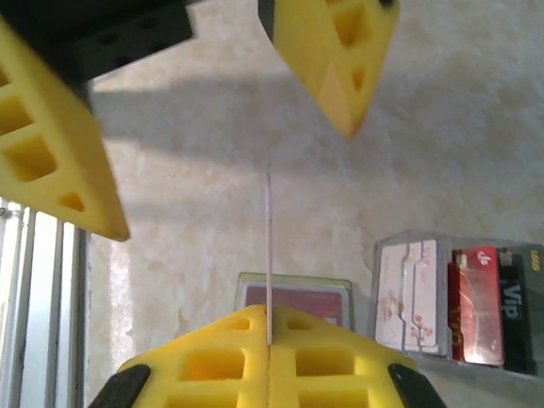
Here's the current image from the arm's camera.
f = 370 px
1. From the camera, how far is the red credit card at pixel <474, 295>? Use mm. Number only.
284
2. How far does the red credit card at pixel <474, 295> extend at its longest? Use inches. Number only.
3.4
